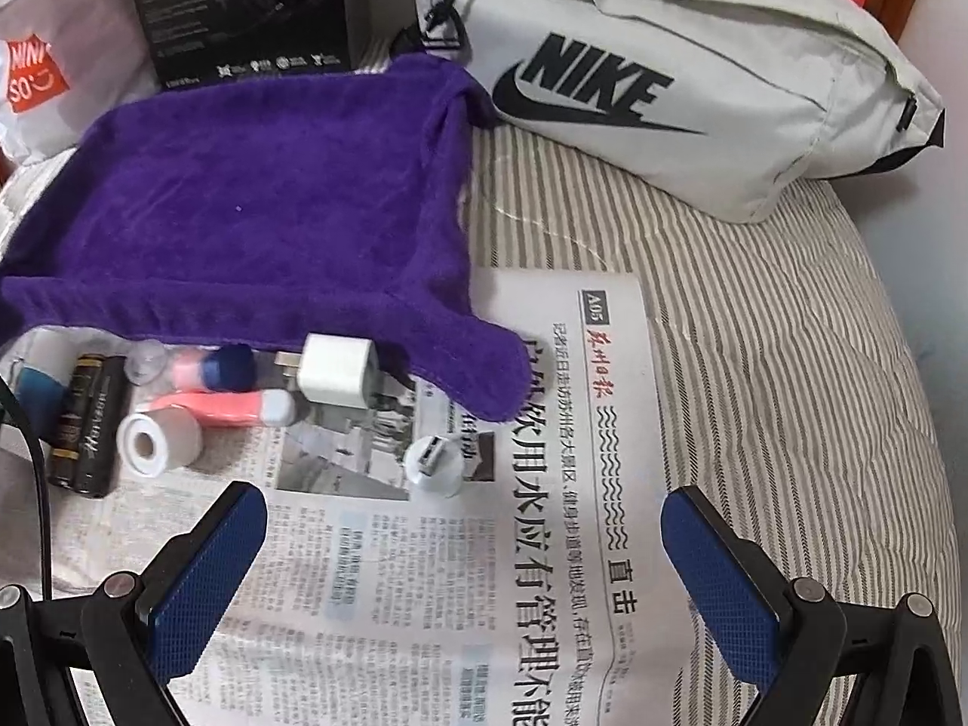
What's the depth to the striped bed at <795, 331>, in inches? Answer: 9.6
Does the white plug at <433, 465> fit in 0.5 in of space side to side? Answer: no
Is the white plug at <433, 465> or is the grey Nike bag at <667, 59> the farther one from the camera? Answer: grey Nike bag
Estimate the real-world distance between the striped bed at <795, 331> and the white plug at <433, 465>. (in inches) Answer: 9.5
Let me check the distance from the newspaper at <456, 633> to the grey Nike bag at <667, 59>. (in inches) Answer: 12.2
